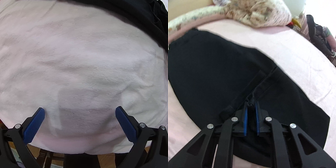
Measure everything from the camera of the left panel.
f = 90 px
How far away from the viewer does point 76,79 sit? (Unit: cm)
Around 11.5 centimetres.
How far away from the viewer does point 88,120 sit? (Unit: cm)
Around 11.7 centimetres.
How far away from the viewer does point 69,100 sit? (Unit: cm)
Around 11.6 centimetres.
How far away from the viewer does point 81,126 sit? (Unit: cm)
Around 11.7 centimetres.
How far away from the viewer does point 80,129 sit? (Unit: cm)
Around 11.7 centimetres.
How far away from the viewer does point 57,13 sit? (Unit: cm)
Around 11.5 centimetres.
